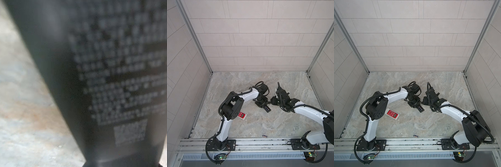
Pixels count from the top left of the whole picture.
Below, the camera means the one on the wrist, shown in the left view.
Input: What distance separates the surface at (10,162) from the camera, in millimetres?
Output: 93
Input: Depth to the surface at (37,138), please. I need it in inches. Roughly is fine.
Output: 3
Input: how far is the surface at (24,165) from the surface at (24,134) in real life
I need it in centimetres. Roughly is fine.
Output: 3
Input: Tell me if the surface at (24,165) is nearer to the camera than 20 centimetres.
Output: yes
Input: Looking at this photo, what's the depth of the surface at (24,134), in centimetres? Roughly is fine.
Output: 7
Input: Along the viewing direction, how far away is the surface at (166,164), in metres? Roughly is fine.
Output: 0.12
